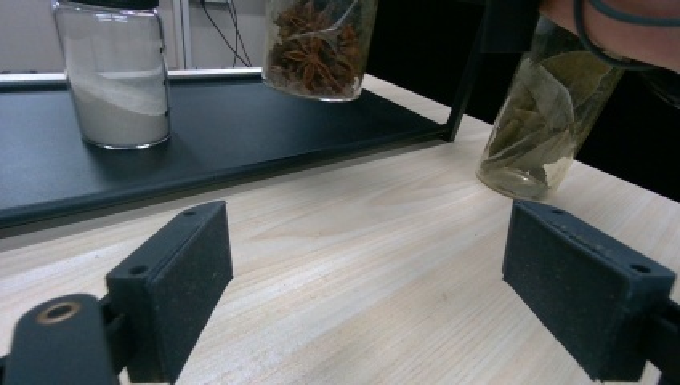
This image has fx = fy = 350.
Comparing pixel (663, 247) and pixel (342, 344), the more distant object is pixel (663, 247).
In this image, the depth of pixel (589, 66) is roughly 225 mm.
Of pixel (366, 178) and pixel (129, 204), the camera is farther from pixel (366, 178).
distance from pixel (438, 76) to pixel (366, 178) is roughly 900 mm
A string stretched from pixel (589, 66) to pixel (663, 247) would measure 146 mm.
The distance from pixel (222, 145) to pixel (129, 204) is 84 mm.
